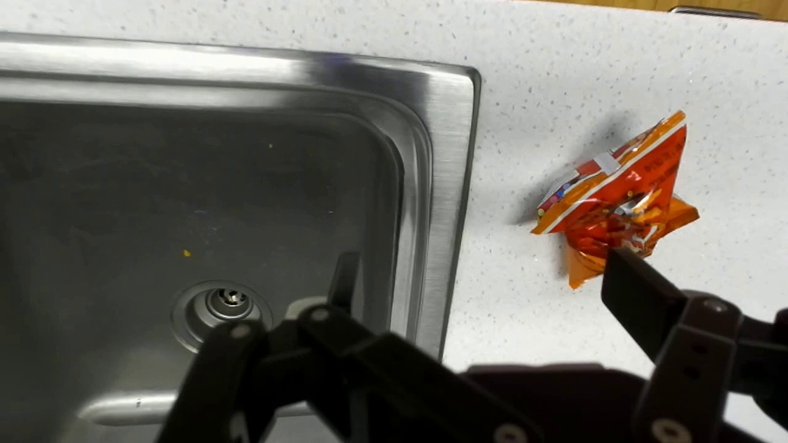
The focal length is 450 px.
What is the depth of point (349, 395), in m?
0.100
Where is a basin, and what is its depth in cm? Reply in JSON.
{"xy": [212, 165], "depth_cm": 43.9}
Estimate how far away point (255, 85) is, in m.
0.284
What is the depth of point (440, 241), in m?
0.358
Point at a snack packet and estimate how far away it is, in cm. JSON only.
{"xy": [611, 205], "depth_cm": 29.8}
